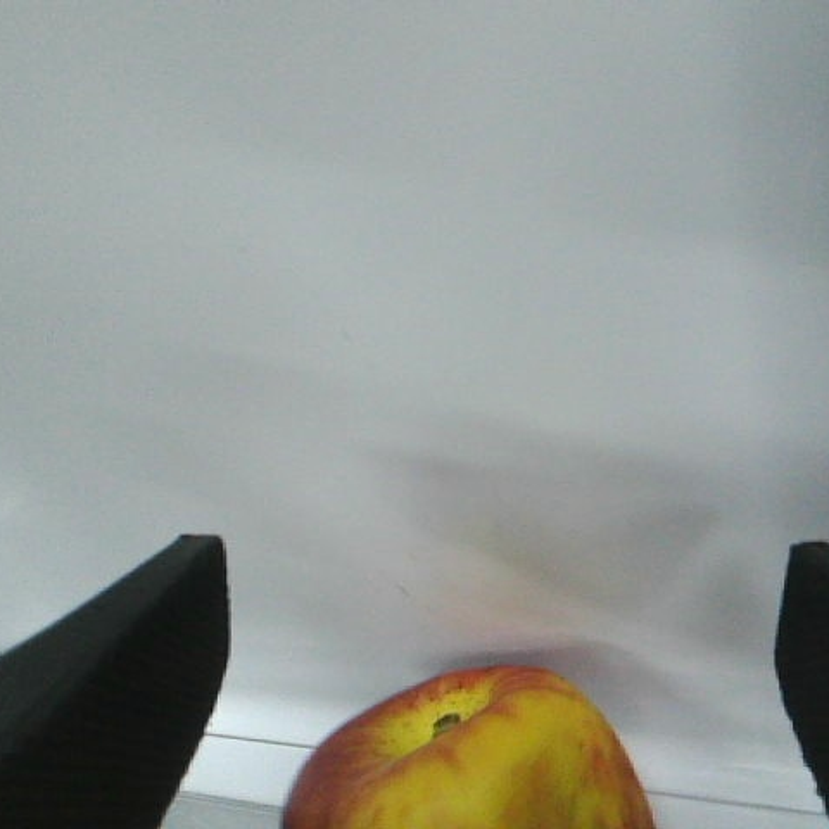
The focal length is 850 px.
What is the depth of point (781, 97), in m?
0.105
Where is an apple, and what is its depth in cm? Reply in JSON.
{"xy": [499, 746], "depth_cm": 16.5}
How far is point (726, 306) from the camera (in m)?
0.130
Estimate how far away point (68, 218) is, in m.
0.149
